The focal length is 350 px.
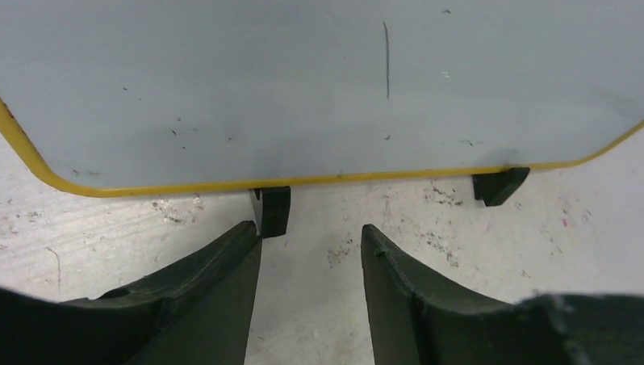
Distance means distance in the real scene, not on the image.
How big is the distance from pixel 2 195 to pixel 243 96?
122mm

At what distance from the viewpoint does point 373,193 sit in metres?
0.204

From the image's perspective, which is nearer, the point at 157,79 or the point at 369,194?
the point at 157,79

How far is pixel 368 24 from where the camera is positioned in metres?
0.103

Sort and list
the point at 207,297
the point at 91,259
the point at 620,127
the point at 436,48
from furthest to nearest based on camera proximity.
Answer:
the point at 620,127 → the point at 91,259 → the point at 436,48 → the point at 207,297

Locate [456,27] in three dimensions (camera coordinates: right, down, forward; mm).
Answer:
(43, -49, 112)

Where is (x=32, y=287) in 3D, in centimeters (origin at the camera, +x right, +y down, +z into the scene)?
(-12.6, 4.6, 14.8)

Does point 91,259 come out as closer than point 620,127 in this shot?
Yes

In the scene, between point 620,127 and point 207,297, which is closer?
point 207,297

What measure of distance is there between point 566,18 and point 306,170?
11.1cm

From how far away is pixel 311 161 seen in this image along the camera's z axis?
15.5 cm

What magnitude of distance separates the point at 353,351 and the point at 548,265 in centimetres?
15.2

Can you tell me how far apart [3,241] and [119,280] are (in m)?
0.049

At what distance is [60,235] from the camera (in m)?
0.154

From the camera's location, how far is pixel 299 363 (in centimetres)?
18.0

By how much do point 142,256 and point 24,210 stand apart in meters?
0.053

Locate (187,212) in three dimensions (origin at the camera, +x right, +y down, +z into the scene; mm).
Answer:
(-66, 15, 171)

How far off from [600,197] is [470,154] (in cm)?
15.9

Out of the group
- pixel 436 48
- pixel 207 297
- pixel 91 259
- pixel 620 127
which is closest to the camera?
pixel 207 297

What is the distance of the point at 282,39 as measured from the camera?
101 mm

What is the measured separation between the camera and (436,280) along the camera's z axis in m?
0.085

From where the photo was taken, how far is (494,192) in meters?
0.212

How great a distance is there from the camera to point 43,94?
9.8 cm
